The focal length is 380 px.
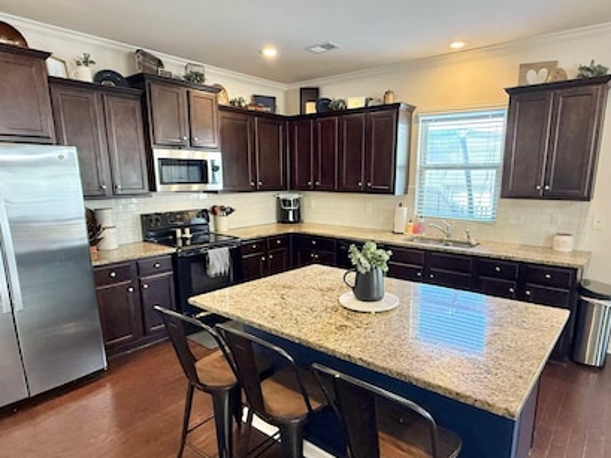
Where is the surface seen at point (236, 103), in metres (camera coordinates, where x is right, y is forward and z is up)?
(-0.81, 4.78, 1.50)

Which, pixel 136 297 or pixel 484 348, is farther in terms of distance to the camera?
pixel 136 297

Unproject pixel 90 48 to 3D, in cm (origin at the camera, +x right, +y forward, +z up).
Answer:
(-193, 369, 161)

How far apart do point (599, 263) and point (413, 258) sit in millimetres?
1690

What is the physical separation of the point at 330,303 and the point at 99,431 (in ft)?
5.79

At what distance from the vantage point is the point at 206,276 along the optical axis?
3914mm

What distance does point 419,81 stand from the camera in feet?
14.1

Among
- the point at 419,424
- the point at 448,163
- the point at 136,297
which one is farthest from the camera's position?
the point at 448,163

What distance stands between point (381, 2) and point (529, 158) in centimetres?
190

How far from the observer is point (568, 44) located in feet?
11.0

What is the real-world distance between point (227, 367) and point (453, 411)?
1.15 meters

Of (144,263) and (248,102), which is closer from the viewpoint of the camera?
(144,263)

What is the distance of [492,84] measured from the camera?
12.4ft

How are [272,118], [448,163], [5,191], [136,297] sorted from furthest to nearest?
[272,118]
[448,163]
[136,297]
[5,191]

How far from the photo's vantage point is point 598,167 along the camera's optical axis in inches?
129

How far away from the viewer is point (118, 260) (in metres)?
3.32

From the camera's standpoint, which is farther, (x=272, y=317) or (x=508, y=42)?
(x=508, y=42)

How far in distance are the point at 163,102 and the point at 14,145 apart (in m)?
1.50

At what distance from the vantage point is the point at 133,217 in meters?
4.05

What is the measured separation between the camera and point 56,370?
112 inches

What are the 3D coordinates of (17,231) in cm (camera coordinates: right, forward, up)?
(-190, 263, -4)

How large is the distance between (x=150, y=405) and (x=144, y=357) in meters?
0.80

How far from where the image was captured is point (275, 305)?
2.06m
